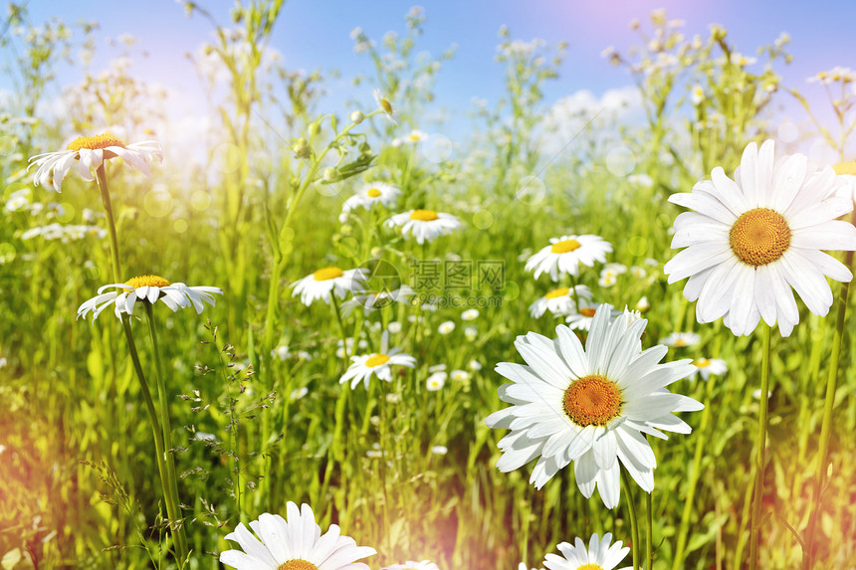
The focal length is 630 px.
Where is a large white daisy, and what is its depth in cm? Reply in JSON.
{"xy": [590, 404], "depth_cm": 18.2}
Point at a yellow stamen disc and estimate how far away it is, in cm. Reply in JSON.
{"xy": [759, 237], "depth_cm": 18.3}
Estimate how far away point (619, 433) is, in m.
0.176
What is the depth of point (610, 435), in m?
0.174
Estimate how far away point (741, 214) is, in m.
0.189
